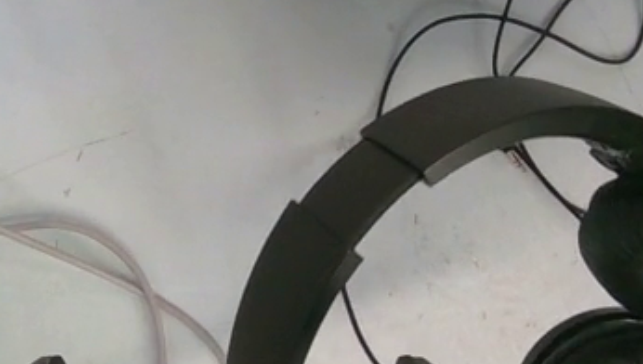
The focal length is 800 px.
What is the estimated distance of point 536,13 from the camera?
1.551ft

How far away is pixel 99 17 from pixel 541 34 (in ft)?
0.79

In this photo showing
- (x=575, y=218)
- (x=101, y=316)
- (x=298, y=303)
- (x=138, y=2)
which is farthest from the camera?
(x=575, y=218)

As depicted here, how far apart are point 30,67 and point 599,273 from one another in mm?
288

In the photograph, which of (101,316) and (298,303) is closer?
(298,303)

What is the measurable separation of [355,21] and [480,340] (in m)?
0.18

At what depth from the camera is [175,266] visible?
0.39m

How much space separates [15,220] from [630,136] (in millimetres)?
289

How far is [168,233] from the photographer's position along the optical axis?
39.5 cm

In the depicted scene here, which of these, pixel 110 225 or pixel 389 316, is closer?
pixel 110 225

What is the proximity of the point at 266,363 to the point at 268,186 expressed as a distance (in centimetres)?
25.5

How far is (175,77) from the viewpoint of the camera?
0.41m

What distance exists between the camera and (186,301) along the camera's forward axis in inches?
15.39

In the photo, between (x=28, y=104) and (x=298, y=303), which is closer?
(x=298, y=303)

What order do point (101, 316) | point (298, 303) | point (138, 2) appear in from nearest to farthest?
point (298, 303) → point (101, 316) → point (138, 2)

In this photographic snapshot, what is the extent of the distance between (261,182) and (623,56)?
22.5cm

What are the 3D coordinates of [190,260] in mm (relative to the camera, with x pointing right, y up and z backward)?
(-66, -40, -395)

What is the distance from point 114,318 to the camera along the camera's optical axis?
1.246 ft

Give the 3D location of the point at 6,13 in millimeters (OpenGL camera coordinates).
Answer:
(-157, 83, -395)

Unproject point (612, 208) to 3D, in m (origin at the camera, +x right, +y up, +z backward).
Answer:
(0.075, -0.008, -0.215)

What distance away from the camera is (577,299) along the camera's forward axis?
0.45 meters

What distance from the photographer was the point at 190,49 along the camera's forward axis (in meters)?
0.42

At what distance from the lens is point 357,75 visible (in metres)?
0.44
